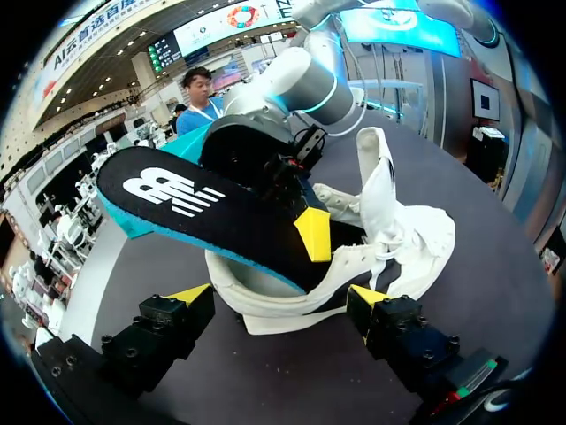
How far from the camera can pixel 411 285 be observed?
14.4cm

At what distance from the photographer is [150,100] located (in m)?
4.778

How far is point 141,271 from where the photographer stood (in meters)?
0.314

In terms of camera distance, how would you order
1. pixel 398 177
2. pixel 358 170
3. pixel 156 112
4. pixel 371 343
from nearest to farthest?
pixel 371 343, pixel 398 177, pixel 358 170, pixel 156 112

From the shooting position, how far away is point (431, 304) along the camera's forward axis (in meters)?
0.147

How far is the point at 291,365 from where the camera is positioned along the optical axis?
0.151m

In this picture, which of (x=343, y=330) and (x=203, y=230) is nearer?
(x=203, y=230)

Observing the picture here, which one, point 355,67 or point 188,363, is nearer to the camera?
point 188,363

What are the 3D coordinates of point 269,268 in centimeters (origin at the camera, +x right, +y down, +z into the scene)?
(-0.7, 2.9, 10.4)

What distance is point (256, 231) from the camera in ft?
0.381

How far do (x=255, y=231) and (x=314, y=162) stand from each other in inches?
4.12

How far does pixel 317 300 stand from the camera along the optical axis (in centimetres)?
12.7

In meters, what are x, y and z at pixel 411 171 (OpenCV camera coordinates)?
(0.279, -0.098, 0.321)

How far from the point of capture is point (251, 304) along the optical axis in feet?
0.454

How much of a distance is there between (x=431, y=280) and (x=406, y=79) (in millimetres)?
3777

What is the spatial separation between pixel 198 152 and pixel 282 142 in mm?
317

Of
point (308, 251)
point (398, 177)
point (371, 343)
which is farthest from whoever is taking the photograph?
point (398, 177)

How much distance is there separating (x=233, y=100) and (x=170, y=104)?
7549mm

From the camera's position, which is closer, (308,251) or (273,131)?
(308,251)

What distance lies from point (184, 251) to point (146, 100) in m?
8.011

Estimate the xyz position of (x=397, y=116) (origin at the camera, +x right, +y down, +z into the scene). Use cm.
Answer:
(191.1, -165.3, 231.1)

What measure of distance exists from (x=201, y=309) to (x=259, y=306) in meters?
0.065

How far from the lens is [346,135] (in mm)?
519
